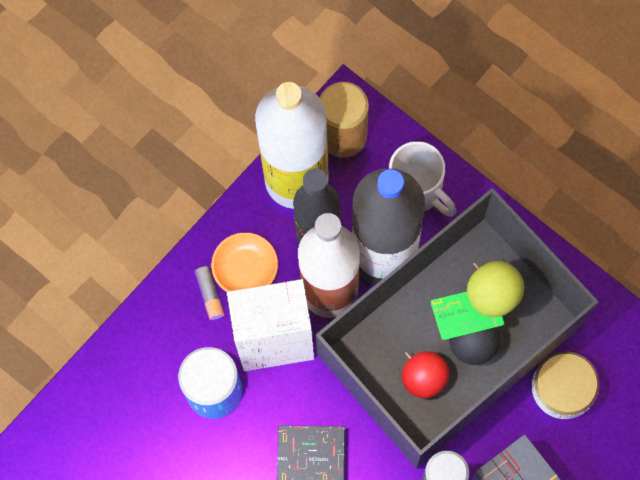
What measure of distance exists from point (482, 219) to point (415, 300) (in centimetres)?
14.5

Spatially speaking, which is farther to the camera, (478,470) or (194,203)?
(194,203)

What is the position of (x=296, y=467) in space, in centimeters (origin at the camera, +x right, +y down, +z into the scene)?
(-3.0, 29.4, 198.1)

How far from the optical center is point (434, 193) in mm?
2042

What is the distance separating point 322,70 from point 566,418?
1.059 metres

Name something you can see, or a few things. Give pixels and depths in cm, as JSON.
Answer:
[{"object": "bottle", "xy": [291, 139], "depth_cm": 187.3}]

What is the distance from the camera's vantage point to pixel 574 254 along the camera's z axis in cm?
208.4

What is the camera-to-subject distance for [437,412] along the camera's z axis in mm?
2023

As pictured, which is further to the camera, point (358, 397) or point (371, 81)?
point (371, 81)

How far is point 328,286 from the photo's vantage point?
190.5 centimetres

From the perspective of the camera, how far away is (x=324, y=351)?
1.971 meters

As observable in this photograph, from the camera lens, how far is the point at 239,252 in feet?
6.852

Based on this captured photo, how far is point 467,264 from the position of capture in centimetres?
208.0

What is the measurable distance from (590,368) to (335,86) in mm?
499

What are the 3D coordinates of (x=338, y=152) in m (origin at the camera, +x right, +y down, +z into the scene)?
(0.025, -0.120, 2.106)

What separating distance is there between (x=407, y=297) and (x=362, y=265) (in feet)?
0.292

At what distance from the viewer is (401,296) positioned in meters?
2.069
